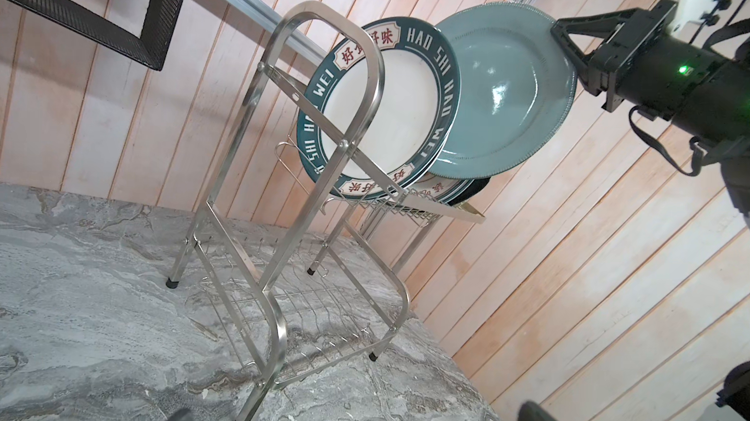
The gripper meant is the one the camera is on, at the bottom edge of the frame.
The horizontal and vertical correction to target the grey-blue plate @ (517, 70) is 0.189 m to the right and 0.079 m up.
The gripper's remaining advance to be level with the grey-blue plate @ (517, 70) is 0.360 m.
